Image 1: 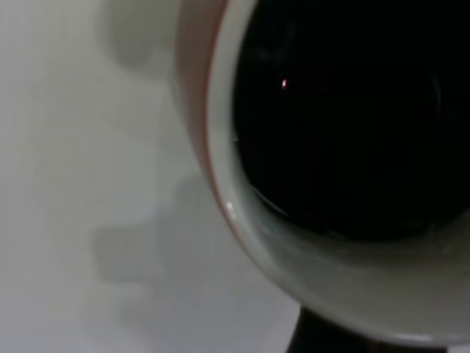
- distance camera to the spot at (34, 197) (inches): 6.8
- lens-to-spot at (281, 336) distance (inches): 3.4
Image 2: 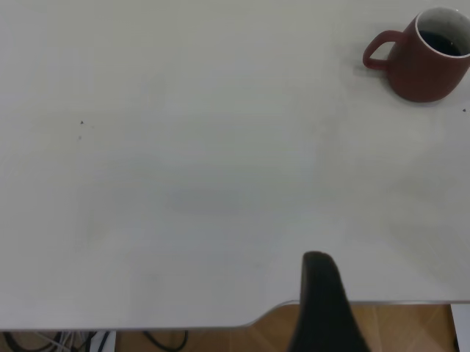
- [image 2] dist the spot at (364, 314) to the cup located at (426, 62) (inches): 32.9
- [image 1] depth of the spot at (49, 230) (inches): 7.0
